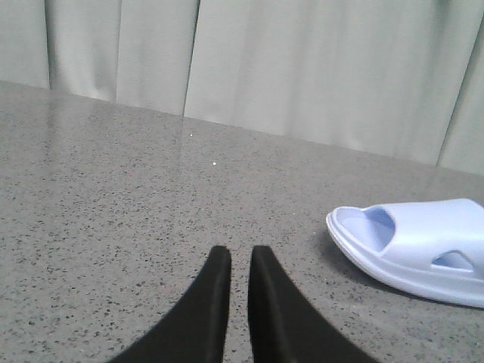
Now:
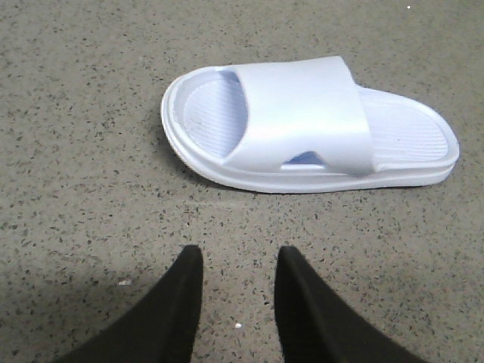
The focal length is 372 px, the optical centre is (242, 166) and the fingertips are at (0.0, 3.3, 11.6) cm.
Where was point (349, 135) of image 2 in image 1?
out of view
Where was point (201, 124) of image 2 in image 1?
[357, 234]
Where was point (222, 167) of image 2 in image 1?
[380, 259]
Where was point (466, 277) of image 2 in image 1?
out of view
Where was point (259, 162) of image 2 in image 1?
[410, 256]
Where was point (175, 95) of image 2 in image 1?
[336, 212]
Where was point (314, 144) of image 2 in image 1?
[458, 244]
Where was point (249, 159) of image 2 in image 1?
[402, 253]
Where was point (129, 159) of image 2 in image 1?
[302, 259]
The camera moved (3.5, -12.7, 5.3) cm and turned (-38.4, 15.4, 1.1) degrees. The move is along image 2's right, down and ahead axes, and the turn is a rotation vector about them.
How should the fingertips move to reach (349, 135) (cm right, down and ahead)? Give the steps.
Match in image 1: out of view, so can't triangulate
Estimated depth ~ 23.2 cm
Right of the camera = (x - centre x) * depth / focal length = (349 - 242) * 23.2 / 372 = 6.7 cm
Down from the camera = (y - centre y) * depth / focal length = (135 - 166) * 23.2 / 372 = -1.9 cm
From the fingertips = (right, down, depth) - fingertips = (6.7, -1.9, 23.2) - (0.0, 3.3, 11.6) = (6.7, -5.2, 11.6) cm
Would the fingertips close on that exact spot? no
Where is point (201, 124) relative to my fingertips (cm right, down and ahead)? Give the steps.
Match in image 1: (357, 234)
Lens distortion: small
Without the rotation = (357, 234) rotated by (38.4, -15.4, -1.1) degrees = (255, -32)
Disparity in y = -32 - 124 = -156 px
Pixels from centre = -32 - 166 = -198 px
Depth = (focal length * move down - pixels from centre * move ahead) / disparity = (372 * (-12.7) - (-198) * 5.3) / (-156) = (-4724.4 - (-1049.4)) / (-156) = -3675 / (-156) = 23.6 cm
Right of the camera = (x - centre x) * depth / focal length = (201 - 242) * 23.6 / 372 = -2.6 cm
Down from the camera = (y - centre y) * depth / focal length = (124 - 166) * 23.6 / 372 = -2.7 cm
From the fingertips = (right, down, depth) - fingertips = (-2.6, -2.7, 23.6) - (0.0, 3.3, 11.6) = (-2.6, -6.0, 12.0) cm
Would the fingertips close on that exact spot? no
